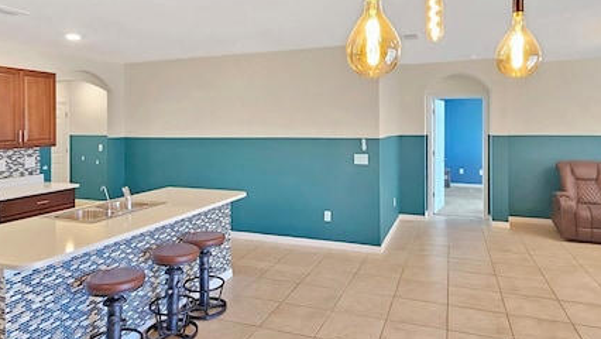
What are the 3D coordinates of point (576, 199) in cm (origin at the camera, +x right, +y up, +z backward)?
(378, -42, -571)

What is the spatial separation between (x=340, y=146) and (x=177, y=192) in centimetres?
207

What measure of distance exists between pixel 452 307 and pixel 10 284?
123 inches

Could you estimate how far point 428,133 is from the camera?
22.0 feet

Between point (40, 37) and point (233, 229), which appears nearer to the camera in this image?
point (40, 37)

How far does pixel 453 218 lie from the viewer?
6.90 metres

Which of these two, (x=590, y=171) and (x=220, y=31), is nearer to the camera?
(x=220, y=31)

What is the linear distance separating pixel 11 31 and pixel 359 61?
160 inches

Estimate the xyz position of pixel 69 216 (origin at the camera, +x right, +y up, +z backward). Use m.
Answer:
(-1.70, -0.35, -3.07)

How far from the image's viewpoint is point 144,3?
10.9 feet

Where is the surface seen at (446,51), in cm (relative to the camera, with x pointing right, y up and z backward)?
(190, 153, -542)

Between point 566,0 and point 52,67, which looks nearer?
point 566,0

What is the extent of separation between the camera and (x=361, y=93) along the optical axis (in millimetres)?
4945

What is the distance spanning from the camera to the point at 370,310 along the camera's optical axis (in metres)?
3.44

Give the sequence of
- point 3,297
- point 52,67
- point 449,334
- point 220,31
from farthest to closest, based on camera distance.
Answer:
point 52,67 > point 220,31 > point 449,334 > point 3,297

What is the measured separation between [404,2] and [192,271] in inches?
112

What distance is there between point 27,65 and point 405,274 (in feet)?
15.8

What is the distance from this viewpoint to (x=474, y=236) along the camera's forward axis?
5769mm

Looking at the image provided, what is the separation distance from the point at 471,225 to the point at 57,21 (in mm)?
5935

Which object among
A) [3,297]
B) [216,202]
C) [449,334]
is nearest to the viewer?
[3,297]

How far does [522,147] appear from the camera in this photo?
6.40 metres

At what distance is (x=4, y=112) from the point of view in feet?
14.1

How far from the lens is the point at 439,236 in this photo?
5.78 metres
